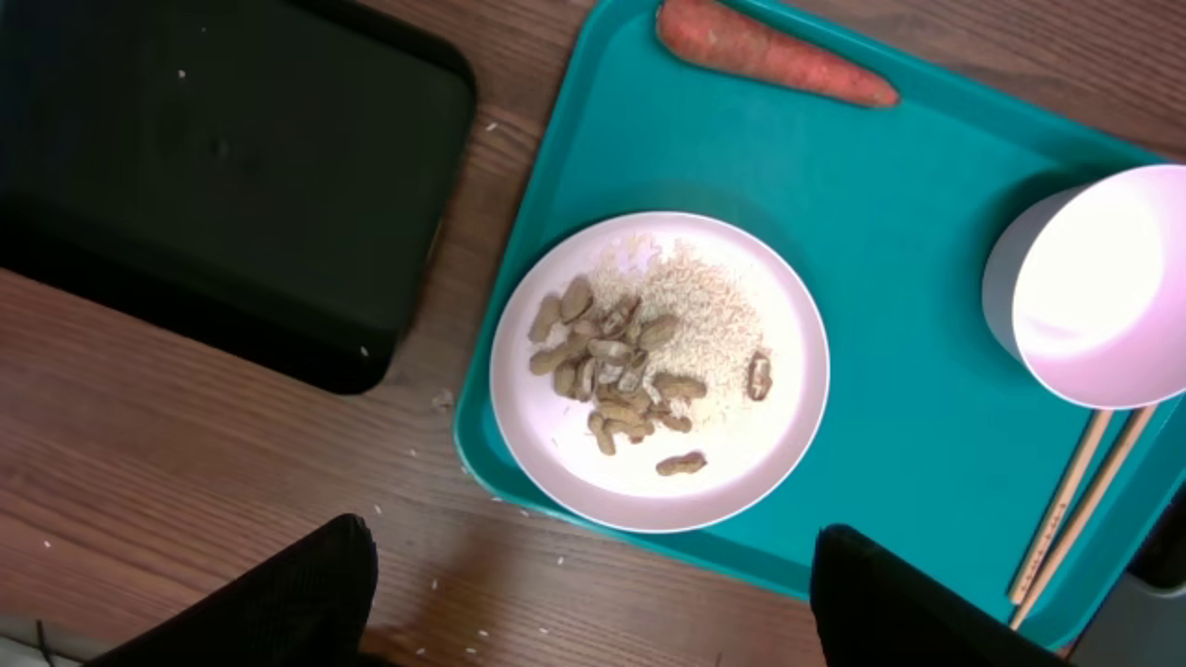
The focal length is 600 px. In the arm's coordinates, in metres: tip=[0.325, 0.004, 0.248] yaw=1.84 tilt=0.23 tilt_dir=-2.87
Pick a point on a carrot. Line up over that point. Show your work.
Carrot: at (710, 34)
Spot straight below the gripper: (594, 295)
Error right in the image ≈ 0.053 m
Error up in the image ≈ 0.129 m
Image right, in the arm's axes = (cos(yaw), sin(yaw)) = (cos(1.84), sin(1.84)) = (-0.266, 0.964)
Image up, in the arm's axes = (-sin(yaw), cos(yaw)) = (-0.964, -0.266)
Move = error right × image right + error up × image up = 0.053 × (-0.266, 0.964) + 0.129 × (-0.964, -0.266) = (-0.138, 0.017) m
Goal = tip + move = (0.325, 0.004) + (-0.138, 0.017) = (0.187, 0.021) m
Distance to move = √((-0.138)² + 0.017²) = 0.139 m
Lined up before moving (within 0.02 m)? 0.139 ≥ 0.02, so no
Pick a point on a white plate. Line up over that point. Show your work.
White plate: at (606, 488)
Spot straight below the gripper: (594, 295)
Error right in the image ≈ 0.009 m
Error up in the image ≈ -0.119 m
Image right, in the arm's axes = (cos(yaw), sin(yaw)) = (cos(1.84), sin(1.84)) = (-0.266, 0.964)
Image up, in the arm's axes = (-sin(yaw), cos(yaw)) = (-0.964, -0.266)
Move = error right × image right + error up × image up = 0.009 × (-0.266, 0.964) + (-0.119) × (-0.964, -0.266) = (0.112, 0.040) m
Goal = tip + move = (0.325, 0.004) + (0.112, 0.040) = (0.437, 0.044) m
Distance to move = √(0.112² + 0.040²) = 0.119 m
Lined up before moving (within 0.02 m)? 0.119 ≥ 0.02, so no
